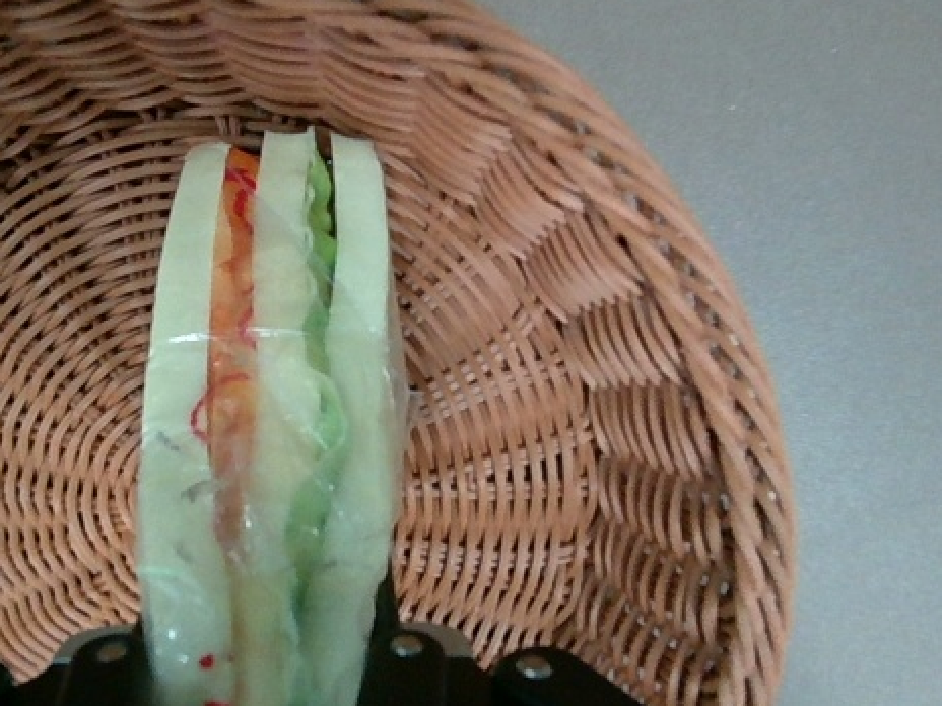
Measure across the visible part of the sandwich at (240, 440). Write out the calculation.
True size ≈ 5.0 cm
Edges: (143, 434), (402, 450)
Size in pixels = √((402 − 143)² + (450 − 434)²) = 259 px
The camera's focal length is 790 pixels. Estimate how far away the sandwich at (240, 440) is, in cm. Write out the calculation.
Distance from the camera = focal length × true size ÷ size in pixels = 790 × 5.0 ÷ 259 = 15.3 cm
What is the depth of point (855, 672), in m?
0.232
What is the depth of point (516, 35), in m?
0.163
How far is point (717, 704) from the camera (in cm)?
9.9
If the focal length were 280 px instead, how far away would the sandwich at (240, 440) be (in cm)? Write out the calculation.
Distance from the camera = focal length × true size ÷ size in pixels = 280 × 5.0 ÷ 259 = 5.4 cm
